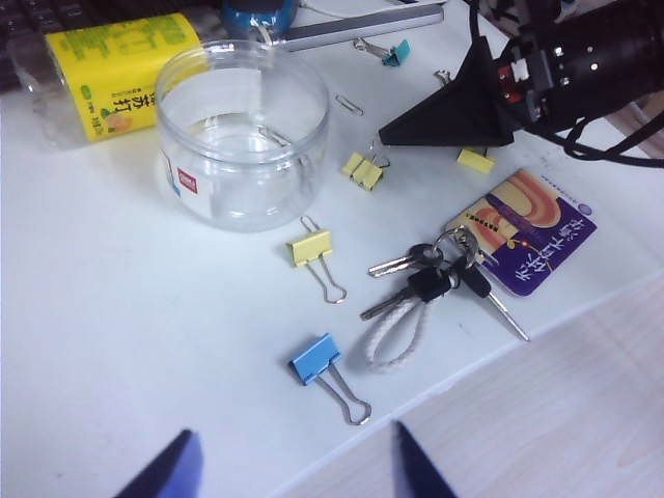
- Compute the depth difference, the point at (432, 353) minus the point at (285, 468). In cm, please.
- 4.6 centimetres
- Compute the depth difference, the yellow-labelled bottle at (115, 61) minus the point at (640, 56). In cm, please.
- 5.3 centimetres
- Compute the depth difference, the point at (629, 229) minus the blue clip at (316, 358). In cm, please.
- 10.1 centimetres
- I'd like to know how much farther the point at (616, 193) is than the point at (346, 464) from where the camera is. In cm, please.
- 8.5 centimetres
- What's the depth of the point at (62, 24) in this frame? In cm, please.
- 33.3 centimetres
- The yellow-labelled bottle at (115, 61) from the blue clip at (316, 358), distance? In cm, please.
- 21.1 centimetres
